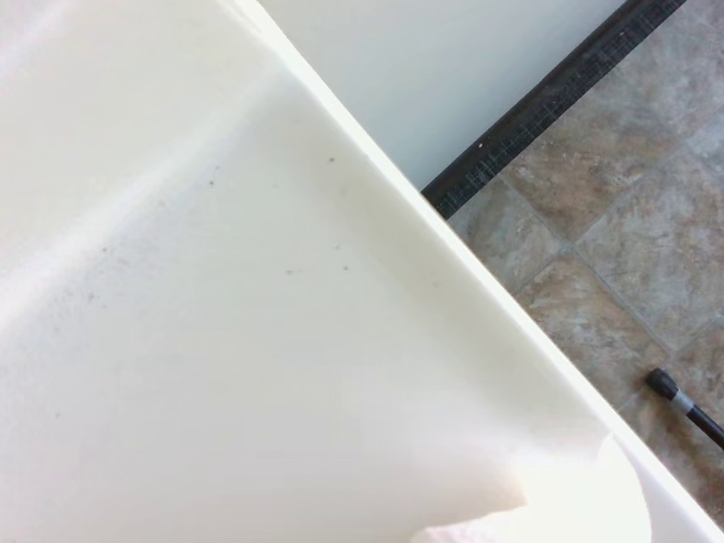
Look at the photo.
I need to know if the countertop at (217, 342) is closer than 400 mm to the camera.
Yes.

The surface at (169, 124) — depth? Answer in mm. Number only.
145

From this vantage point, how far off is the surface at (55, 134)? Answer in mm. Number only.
144

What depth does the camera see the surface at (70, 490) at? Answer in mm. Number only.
149

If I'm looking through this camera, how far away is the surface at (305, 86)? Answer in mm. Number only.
145

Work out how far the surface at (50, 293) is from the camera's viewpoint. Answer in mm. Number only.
148

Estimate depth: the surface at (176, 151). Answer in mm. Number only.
145

